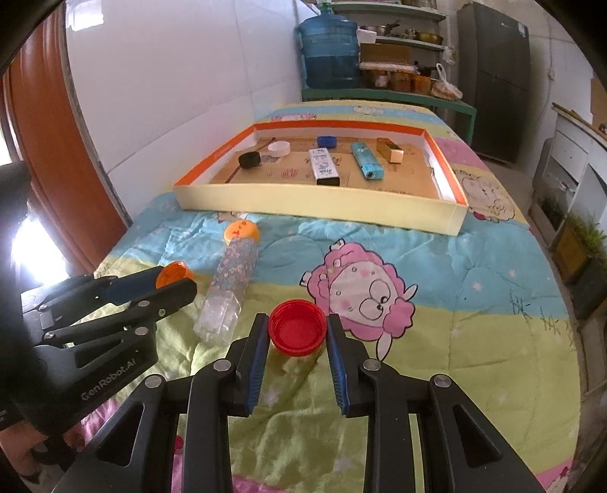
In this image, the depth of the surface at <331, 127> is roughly 340 millimeters.
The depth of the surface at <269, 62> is 540 millimeters.
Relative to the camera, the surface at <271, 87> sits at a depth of 591 millimeters.
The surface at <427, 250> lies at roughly 167 millimeters from the camera.
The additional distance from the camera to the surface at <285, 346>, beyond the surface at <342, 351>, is 26 millimeters.
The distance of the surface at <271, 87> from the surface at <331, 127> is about 437 millimeters.
